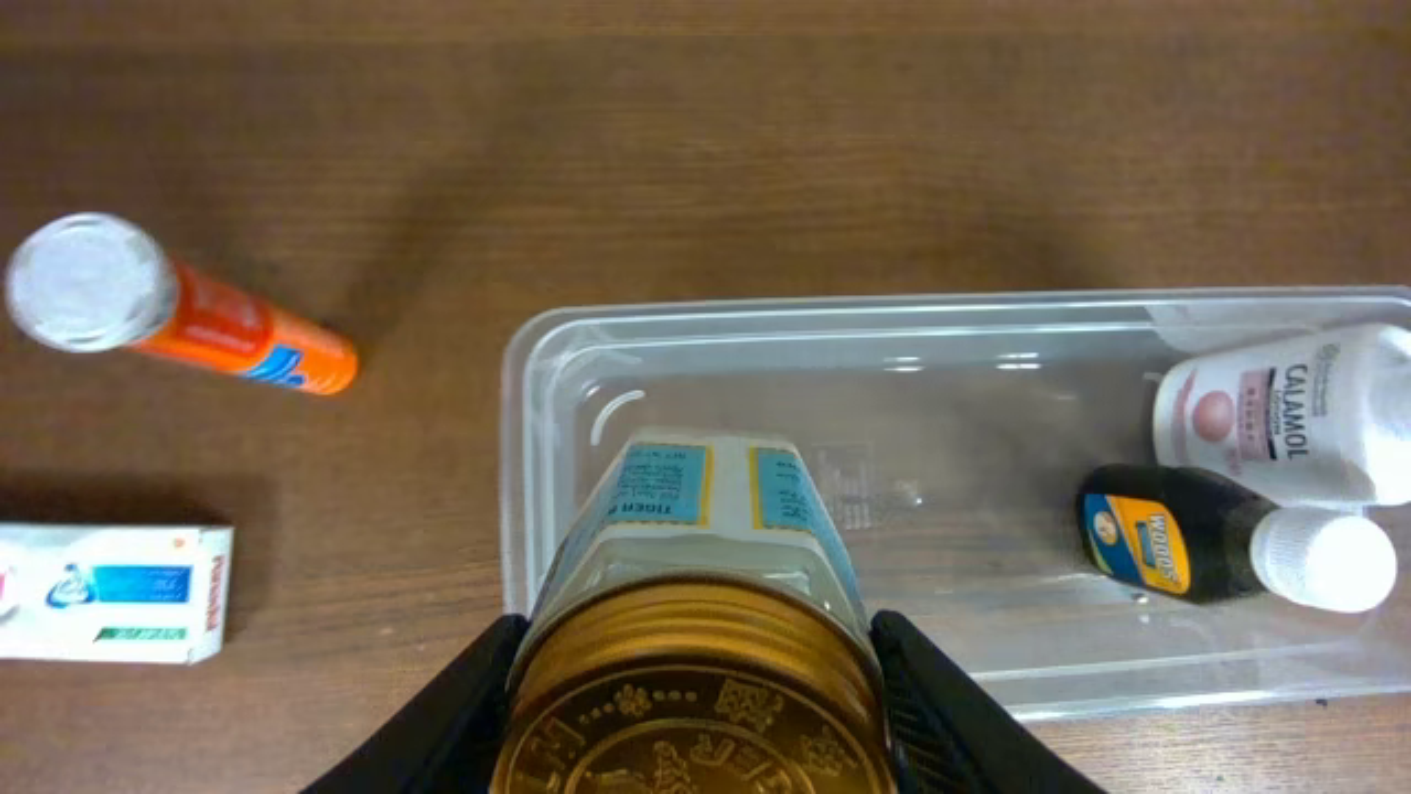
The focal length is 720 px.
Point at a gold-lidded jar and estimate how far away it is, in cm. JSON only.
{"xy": [697, 687], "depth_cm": 6.8}
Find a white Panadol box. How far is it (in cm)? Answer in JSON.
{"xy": [111, 587], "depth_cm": 26.8}
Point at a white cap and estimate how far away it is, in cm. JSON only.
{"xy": [1319, 550], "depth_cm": 21.5}
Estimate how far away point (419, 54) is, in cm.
33.1
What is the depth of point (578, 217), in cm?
32.7
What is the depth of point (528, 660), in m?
0.076
